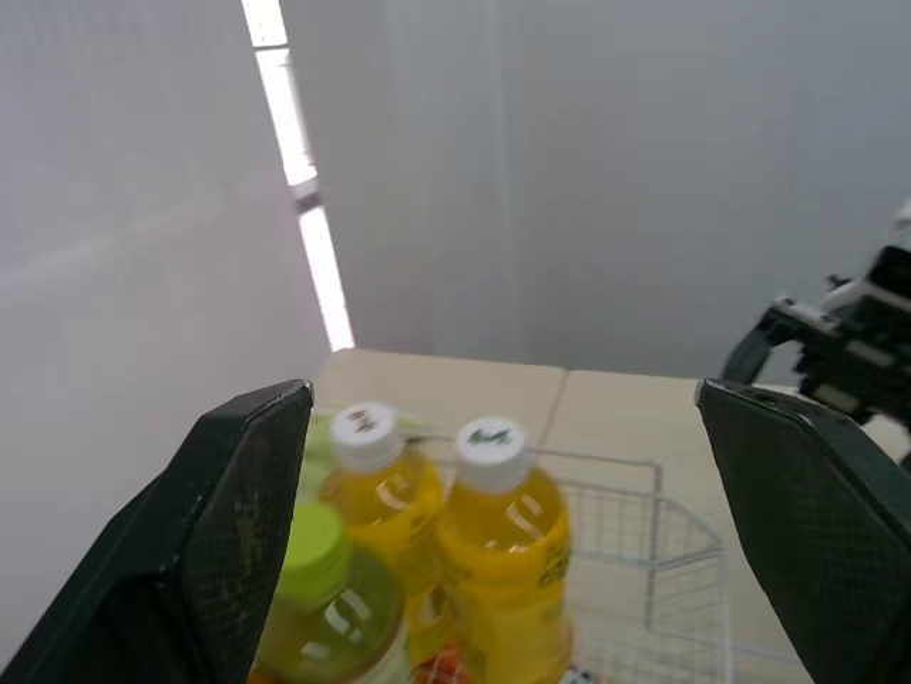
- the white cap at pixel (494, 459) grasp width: 29 mm
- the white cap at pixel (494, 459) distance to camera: 224 mm
